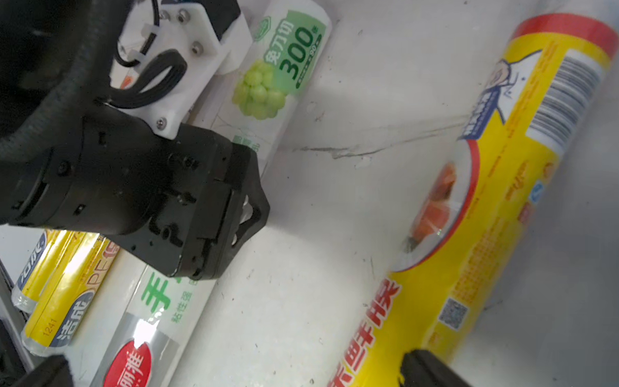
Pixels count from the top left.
The point at (541, 154) is how far from the camera? Looks like 17.5 centimeters.
Based on this photo, what's the distance between the point at (339, 108) and the point at (366, 288)? They're about 11.2 centimeters apart.
checking depth order, the point at (90, 206) or the point at (540, 350) nearer the camera? The point at (90, 206) is in front.
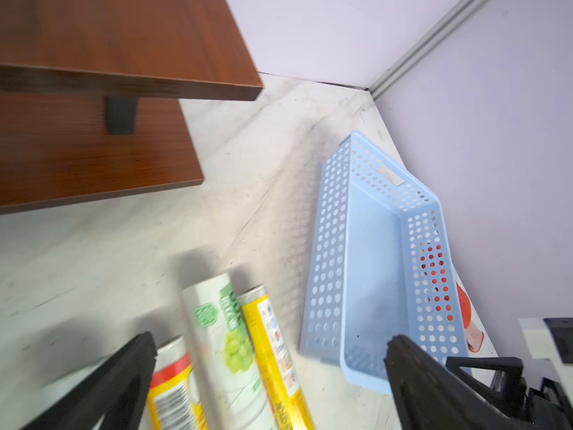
The point at (381, 95) is how far from the camera? Looks like 70.9 centimeters.
Based on this photo, what's the distance between the point at (314, 61) and the point at (85, 322)? They're about 51.1 centimeters apart.
checking depth order, the point at (118, 85) or the point at (94, 354) nearer the camera? The point at (118, 85) is in front.
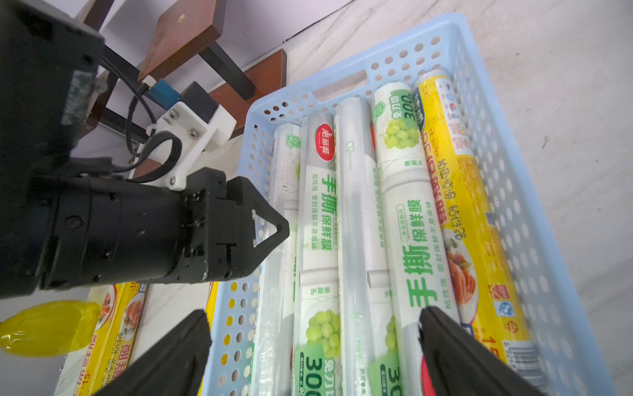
The point at (311, 25) is how far from the camera? Looks like 45.2 centimeters.
Based on this photo, what's the distance between the point at (537, 233) and the point at (311, 25)? They're about 49.0 centimeters apart.
checking depth order, the point at (428, 327) or the point at (249, 162) nearer the camera? The point at (428, 327) is in front.
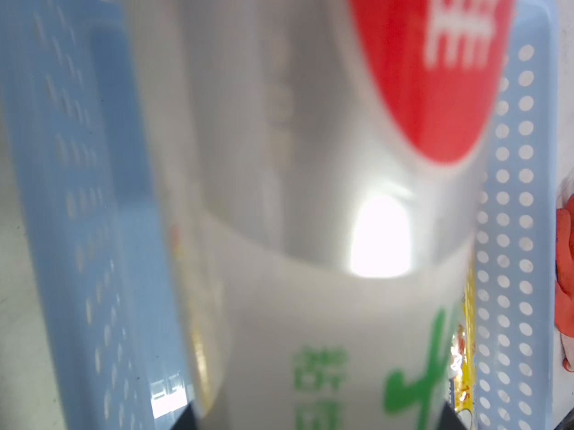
The point at (491, 155) is how far from the camera? Looks like 20.7 centimeters.
Based on this photo, what's the distance between the point at (42, 404) and the point at (179, 390)? They're about 5.8 centimeters apart.
checking depth order, the point at (42, 404) or the point at (522, 268) nearer the camera? The point at (42, 404) is in front.
